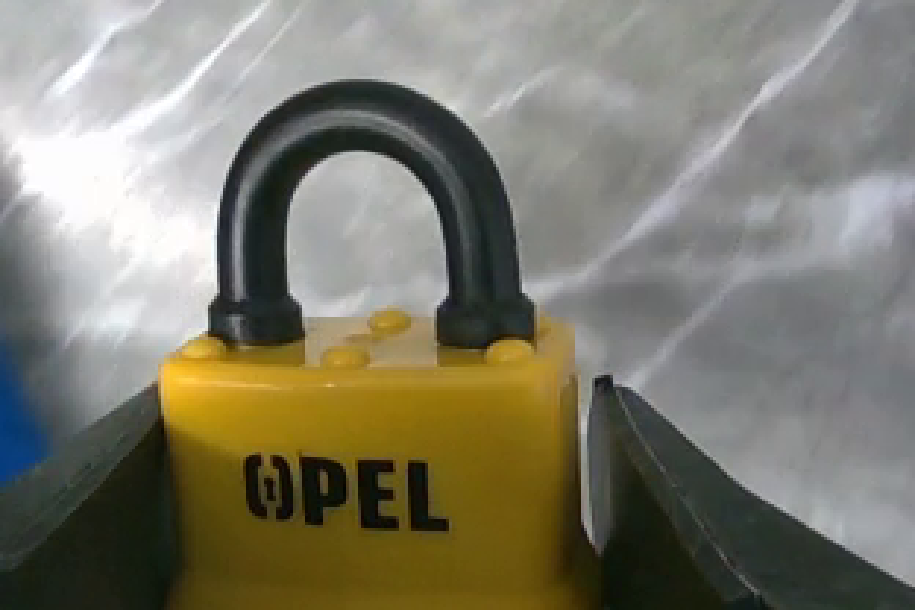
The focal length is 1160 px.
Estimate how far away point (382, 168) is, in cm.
21.3
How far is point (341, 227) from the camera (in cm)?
21.7
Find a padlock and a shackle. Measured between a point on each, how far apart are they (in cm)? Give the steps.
Padlock: at (373, 473), depth: about 12.0 cm
Shackle: at (347, 115), depth: about 12.4 cm
Offset across the image: about 3.8 cm
Depth offset = 12.4 - 12.0 = 0.4 cm
Straight-line distance = sqrt(offset across the image^2 + depth offset^2) = sqrt(3.8^2 + 0.4^2) = 3.8 cm
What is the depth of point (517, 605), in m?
0.120
